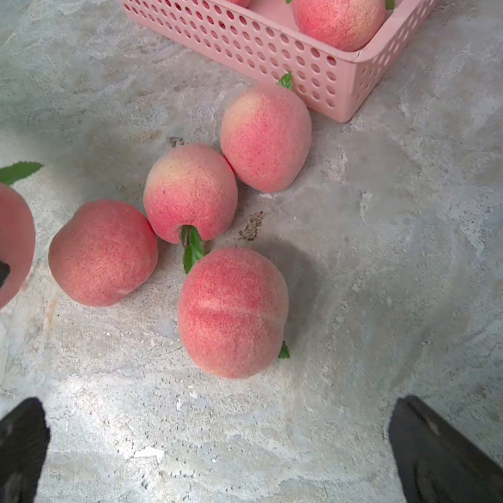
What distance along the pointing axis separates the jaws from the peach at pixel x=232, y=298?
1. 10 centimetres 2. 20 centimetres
1. 10 centimetres
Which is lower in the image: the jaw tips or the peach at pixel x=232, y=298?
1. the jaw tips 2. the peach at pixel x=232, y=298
1. the jaw tips
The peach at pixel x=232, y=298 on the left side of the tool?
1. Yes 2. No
2. No
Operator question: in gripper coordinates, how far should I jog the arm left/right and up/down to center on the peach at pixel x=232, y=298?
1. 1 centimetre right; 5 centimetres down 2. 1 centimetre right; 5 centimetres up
1. 1 centimetre right; 5 centimetres down
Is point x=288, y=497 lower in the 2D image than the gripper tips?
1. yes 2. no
1. yes
